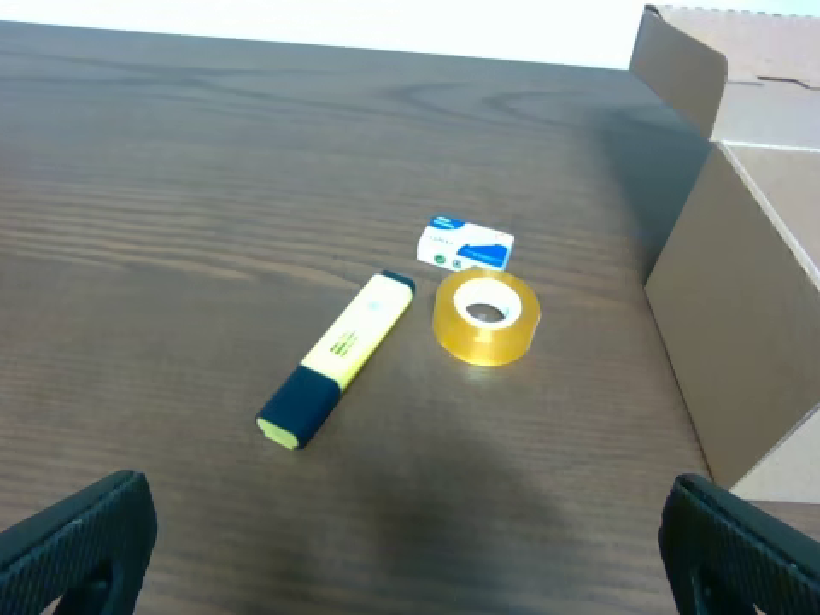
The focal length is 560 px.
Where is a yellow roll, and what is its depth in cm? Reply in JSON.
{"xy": [480, 342], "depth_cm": 28.1}
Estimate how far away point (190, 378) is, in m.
0.272
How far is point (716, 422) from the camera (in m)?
0.245
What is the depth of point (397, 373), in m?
0.281
